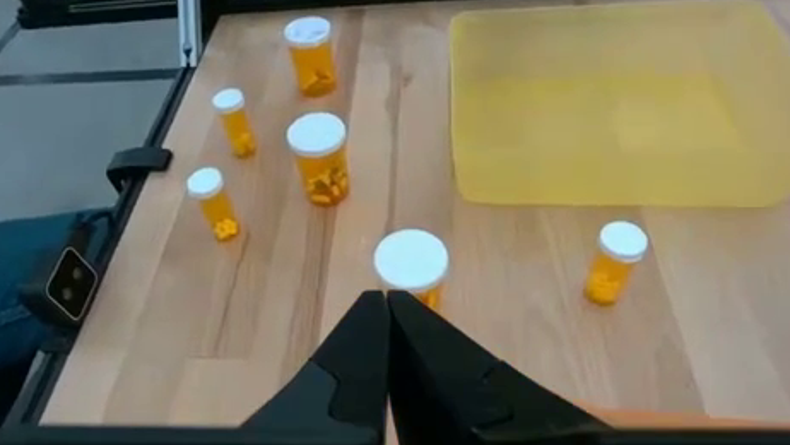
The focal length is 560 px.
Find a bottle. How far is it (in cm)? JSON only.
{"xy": [317, 130], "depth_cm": 42.7}
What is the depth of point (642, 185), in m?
0.402
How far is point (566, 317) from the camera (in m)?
0.371
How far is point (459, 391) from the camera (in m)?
0.066
